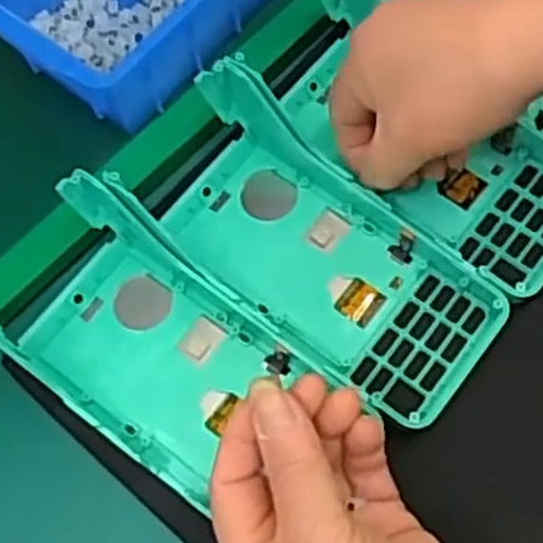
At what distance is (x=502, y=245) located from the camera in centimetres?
39.2

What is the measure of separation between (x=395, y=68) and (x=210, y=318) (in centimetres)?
13.8

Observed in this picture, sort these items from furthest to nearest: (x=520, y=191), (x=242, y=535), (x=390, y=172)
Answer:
(x=520, y=191) → (x=390, y=172) → (x=242, y=535)

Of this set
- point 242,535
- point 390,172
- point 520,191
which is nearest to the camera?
point 242,535

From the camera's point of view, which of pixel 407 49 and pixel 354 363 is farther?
pixel 354 363

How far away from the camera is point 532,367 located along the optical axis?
39.1 cm

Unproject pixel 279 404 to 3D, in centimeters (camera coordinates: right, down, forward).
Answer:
(0.3, 4.6, 29.8)

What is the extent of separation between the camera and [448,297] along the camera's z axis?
0.39m

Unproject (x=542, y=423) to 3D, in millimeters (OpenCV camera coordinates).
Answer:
(120, 67, 379)

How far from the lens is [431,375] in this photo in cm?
37.1

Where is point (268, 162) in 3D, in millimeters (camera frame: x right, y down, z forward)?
(-2, -53, 415)

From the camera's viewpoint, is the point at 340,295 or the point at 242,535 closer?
the point at 242,535

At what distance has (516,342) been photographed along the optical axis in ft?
1.29

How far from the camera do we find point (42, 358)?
38.3cm

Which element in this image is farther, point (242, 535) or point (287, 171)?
point (287, 171)

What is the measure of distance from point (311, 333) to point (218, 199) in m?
0.08

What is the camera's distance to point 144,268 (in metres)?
0.40

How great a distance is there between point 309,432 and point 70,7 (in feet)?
0.89

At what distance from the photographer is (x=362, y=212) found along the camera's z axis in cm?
39.9

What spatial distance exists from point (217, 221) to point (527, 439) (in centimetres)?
17.0

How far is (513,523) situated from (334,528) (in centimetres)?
10.8

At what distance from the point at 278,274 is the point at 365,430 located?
10.5 centimetres

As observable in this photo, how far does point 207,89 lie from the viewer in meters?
0.39
